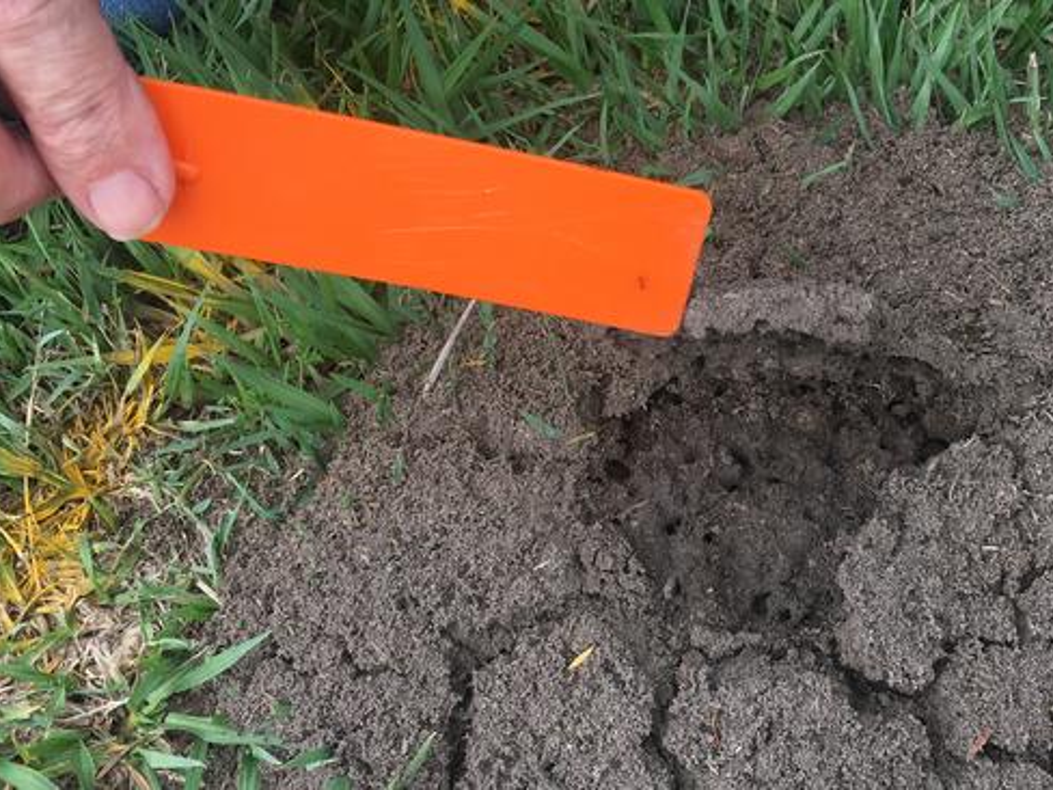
> how far between the orange plastic trowel located at column 428, row 210 and pixel column 1019, row 372
Give it in mm.
228
> Could you estimate how far pixel column 993, row 620 is from the camera, in mm?
660
> Taking pixel column 115, row 83 as the closer one, how much farther is pixel column 821, row 389, in mm?
122
> If you measured straight from pixel column 993, row 620 to pixel column 115, row 83 with a ruler, what would you get, in mm?
339
